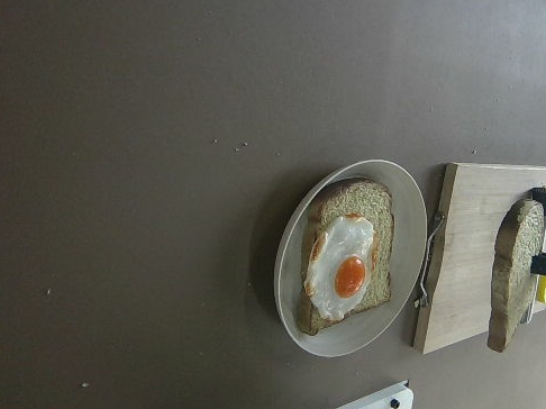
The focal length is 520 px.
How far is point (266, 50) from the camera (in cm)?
42.5
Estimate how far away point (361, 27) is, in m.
0.490
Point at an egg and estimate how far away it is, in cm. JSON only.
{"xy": [342, 261], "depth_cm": 48.7}
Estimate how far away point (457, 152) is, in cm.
63.7
